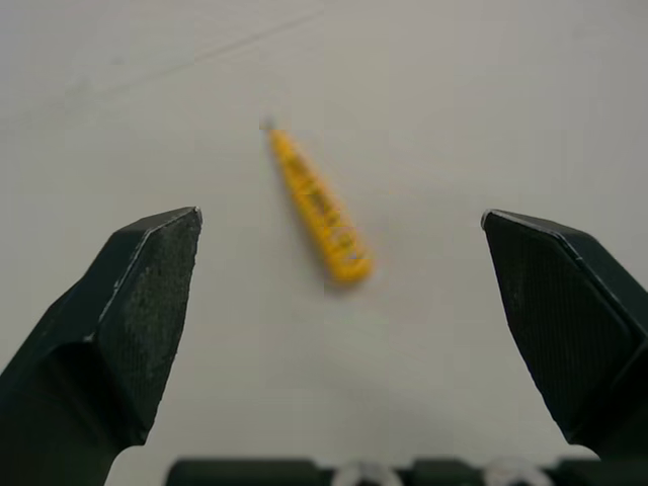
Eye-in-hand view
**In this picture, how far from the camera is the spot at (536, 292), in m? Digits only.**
0.075

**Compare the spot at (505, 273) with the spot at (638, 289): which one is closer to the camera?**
spot at (638, 289)

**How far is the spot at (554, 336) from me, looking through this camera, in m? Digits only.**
0.070

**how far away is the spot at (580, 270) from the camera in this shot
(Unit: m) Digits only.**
0.064

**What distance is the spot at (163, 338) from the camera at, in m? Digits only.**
0.074

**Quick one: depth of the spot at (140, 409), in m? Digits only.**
0.065

